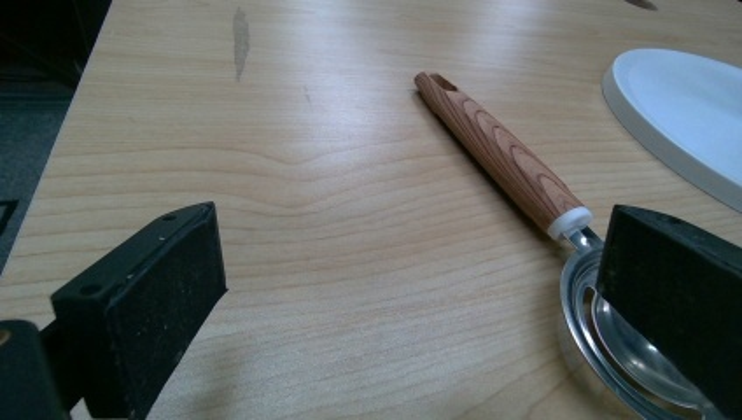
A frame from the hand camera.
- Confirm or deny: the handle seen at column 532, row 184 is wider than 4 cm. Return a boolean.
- False
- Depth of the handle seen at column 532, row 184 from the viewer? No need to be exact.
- The camera is 16 cm from the handle seen at column 532, row 184.
